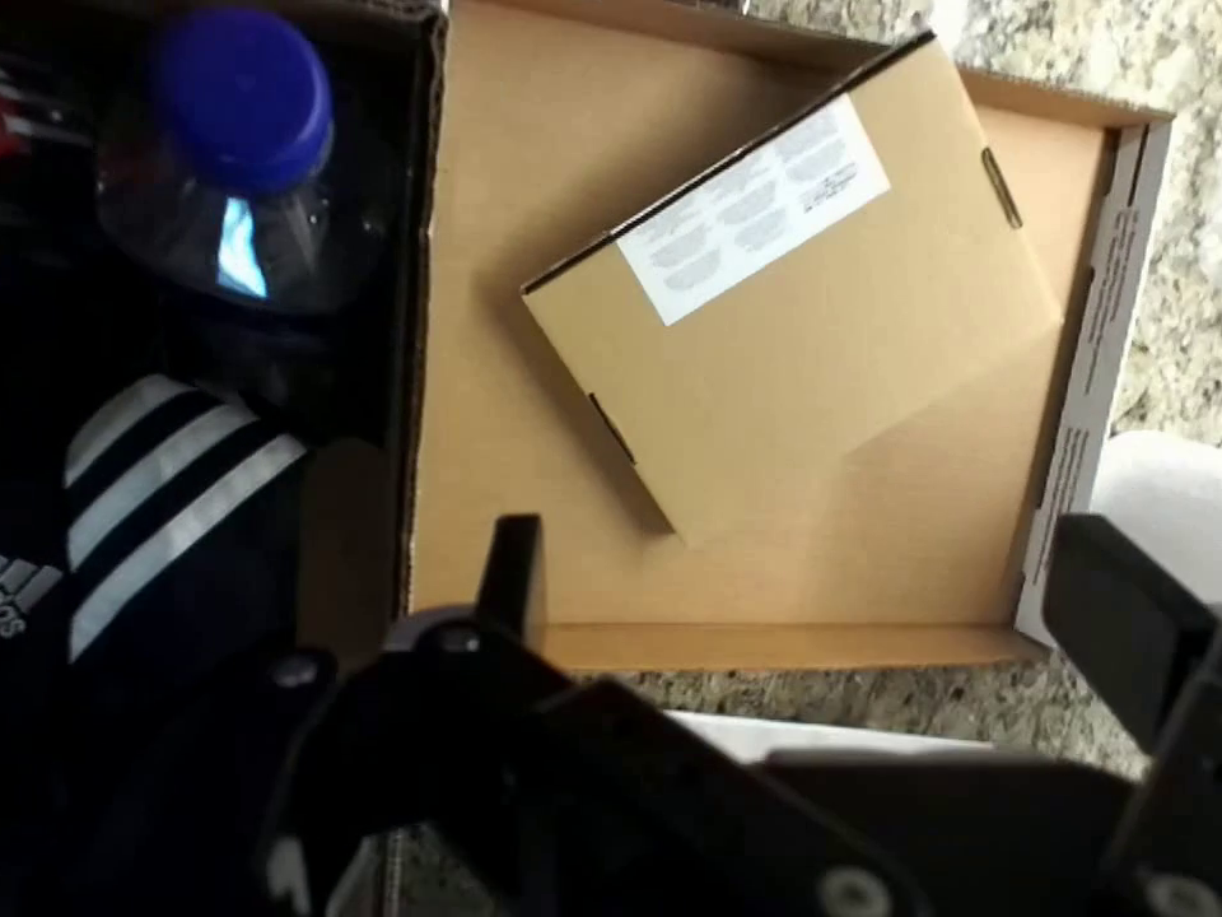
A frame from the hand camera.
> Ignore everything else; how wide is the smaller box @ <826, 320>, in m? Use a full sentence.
From the image, the width of the smaller box @ <826, 320> is estimated at 0.22 meters.
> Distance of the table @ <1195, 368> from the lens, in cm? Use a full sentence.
The table @ <1195, 368> is at a depth of 61 centimeters.
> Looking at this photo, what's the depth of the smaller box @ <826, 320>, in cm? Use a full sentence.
In this image, the depth of the smaller box @ <826, 320> is roughly 47 centimeters.
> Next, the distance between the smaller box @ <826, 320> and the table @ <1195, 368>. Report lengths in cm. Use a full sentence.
The segment joining the smaller box @ <826, 320> and the table @ <1195, 368> has a length of 31 centimeters.
